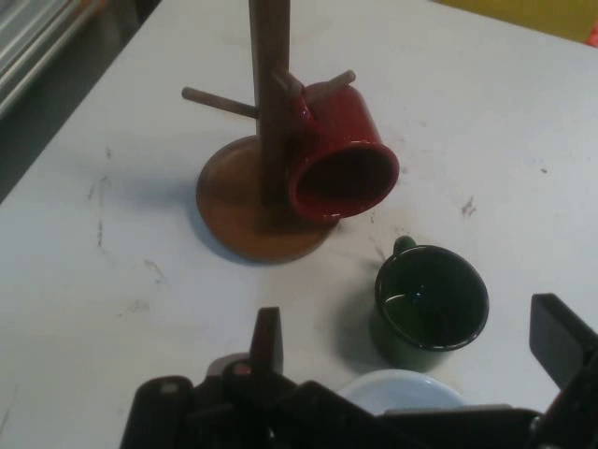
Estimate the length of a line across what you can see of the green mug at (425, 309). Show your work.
Real span ~ 8.5 cm
Endpoints: (374, 292), (482, 328)
Span in pixels = sqrt((482 - 374)**2 + (328 - 292)**2) = 114 px
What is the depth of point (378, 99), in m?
0.658
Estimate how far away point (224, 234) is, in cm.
53.5
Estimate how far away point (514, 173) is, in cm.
61.5
